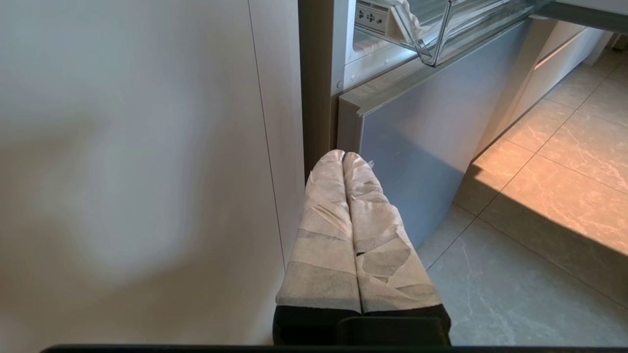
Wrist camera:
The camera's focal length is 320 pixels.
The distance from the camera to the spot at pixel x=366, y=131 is 45.9 cm.
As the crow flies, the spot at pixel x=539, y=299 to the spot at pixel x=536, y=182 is 58.2 cm.
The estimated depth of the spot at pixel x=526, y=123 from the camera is 170.5 cm.
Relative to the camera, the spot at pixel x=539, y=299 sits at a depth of 105.8 cm.
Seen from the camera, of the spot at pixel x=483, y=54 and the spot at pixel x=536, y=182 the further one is the spot at pixel x=536, y=182.
